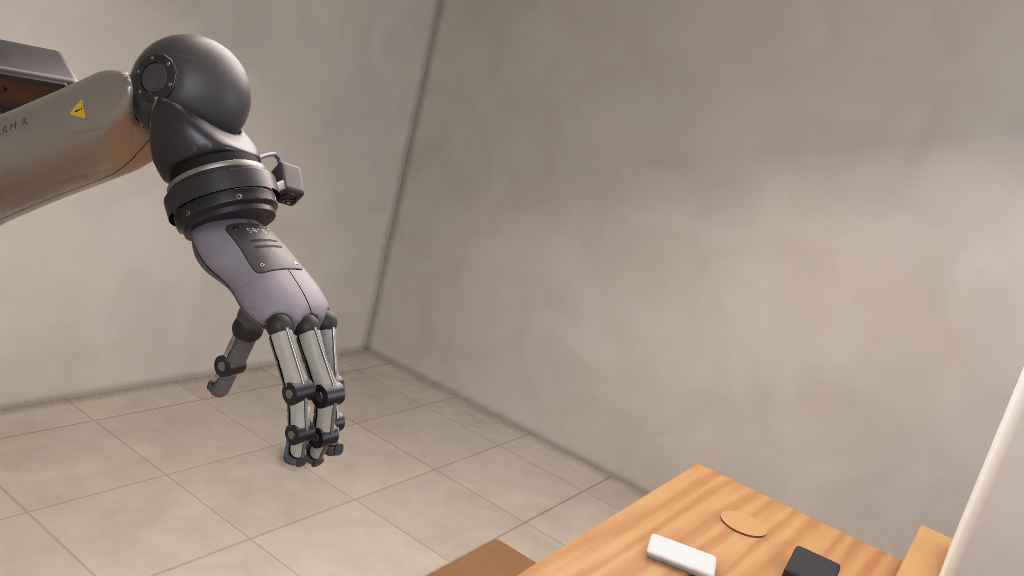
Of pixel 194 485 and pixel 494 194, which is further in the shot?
pixel 494 194

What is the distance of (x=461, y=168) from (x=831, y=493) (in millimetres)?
2183

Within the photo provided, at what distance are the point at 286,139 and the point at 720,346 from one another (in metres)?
2.03

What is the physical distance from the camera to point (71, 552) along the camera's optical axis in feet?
7.50

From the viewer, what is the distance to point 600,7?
354.6 centimetres

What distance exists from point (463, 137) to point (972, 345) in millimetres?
2349

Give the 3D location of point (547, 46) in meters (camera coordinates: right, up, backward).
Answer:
(0.160, 1.086, -3.703)

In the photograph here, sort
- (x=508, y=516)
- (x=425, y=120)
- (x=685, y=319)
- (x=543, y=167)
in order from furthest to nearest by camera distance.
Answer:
(x=425, y=120)
(x=543, y=167)
(x=685, y=319)
(x=508, y=516)

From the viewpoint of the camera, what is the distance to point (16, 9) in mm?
2541

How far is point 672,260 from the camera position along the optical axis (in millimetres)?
3426

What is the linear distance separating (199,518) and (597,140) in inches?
85.46

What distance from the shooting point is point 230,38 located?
316.9 centimetres

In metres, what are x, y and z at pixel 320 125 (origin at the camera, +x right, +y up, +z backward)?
(-0.855, 0.725, -3.674)

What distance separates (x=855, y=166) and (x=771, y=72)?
486mm

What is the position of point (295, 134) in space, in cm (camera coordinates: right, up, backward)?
(-94.1, 66.7, -357.7)

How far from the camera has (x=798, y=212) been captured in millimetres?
3132

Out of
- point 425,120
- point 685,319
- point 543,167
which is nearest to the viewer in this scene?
point 685,319

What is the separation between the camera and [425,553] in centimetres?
270.6

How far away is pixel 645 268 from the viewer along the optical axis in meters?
3.50

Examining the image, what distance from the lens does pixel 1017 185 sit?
2.73 metres

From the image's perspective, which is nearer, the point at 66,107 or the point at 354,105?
the point at 66,107

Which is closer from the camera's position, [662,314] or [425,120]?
[662,314]

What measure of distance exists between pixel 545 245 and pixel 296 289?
3.32 meters
